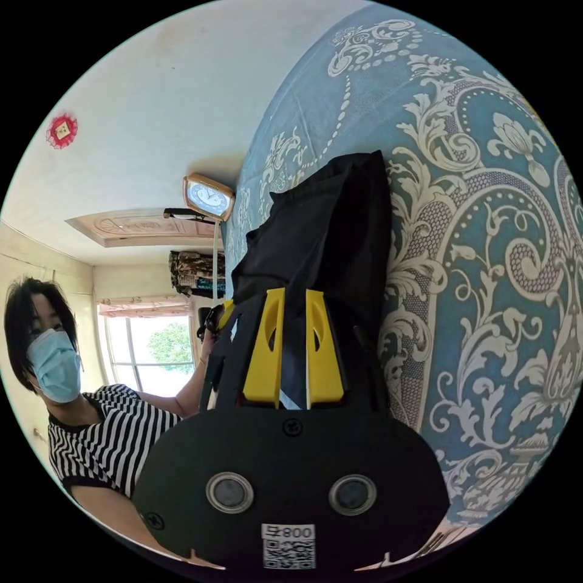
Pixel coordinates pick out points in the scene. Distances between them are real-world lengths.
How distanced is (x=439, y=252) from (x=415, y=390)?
0.359ft

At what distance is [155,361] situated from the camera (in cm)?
282.5

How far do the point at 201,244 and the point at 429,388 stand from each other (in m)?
2.65

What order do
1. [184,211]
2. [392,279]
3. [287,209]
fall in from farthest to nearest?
[184,211] → [287,209] → [392,279]

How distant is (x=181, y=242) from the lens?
202.9 centimetres

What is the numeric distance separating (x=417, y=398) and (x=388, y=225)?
0.491ft

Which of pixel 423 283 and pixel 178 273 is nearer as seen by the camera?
pixel 423 283

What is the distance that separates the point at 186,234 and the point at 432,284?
254.2 centimetres

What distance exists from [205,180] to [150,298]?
2977 millimetres

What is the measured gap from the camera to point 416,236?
0.11m

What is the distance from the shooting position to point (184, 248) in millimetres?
2192

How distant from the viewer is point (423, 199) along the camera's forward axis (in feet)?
0.32

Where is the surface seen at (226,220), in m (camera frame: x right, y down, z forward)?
(-0.520, -0.585, 1.185)

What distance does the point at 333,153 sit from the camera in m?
0.18

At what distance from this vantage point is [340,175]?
0.16 metres

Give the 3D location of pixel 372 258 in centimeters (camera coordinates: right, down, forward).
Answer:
(6.9, -3.2, 13.6)

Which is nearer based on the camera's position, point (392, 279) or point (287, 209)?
point (392, 279)

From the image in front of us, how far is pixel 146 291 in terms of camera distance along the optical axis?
2.61 metres

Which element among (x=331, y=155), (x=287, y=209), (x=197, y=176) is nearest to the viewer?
(x=331, y=155)

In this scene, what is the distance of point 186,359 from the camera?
3.15 metres

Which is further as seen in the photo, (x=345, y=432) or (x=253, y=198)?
(x=253, y=198)

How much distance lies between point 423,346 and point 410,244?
8.2cm

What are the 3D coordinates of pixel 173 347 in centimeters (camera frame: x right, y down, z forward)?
(-256.9, 111.4, 301.4)
